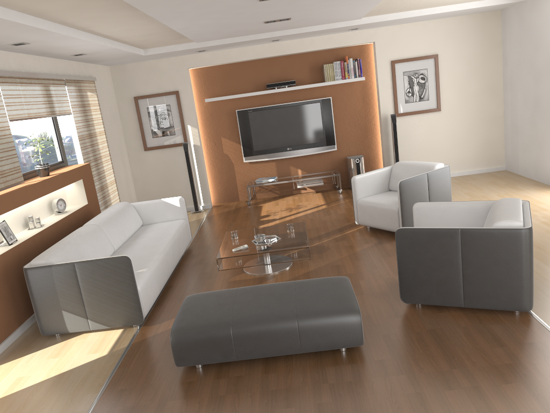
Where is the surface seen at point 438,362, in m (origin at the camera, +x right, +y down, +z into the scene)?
(1.02, 0.97, 2.97)

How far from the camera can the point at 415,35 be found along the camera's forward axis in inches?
293

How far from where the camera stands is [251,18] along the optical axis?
4.84 m

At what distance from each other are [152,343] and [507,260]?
2.68 m

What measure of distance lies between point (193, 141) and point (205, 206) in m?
1.11

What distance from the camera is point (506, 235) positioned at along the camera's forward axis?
10.6 ft

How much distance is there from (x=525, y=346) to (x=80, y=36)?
4.59 m

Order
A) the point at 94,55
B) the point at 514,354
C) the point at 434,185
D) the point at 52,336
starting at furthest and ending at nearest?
1. the point at 94,55
2. the point at 434,185
3. the point at 52,336
4. the point at 514,354

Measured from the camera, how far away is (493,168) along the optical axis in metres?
7.90

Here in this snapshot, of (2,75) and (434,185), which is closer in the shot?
(2,75)

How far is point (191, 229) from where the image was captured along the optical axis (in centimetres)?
693

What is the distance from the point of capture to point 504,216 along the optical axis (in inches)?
132

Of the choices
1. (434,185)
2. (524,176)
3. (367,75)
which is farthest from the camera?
(367,75)

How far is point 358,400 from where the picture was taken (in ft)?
8.92

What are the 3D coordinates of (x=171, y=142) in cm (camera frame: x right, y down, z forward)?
(-171, -105, 787)

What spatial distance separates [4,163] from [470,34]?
673cm

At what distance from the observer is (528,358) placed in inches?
114

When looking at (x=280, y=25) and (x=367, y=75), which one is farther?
(x=367, y=75)

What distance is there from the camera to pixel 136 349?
12.0 feet

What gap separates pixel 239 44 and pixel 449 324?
5261 mm

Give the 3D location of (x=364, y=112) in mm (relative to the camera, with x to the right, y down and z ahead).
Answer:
(1507, -1579, 7980)

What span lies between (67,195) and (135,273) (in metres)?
2.30

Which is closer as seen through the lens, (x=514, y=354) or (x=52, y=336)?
(x=514, y=354)
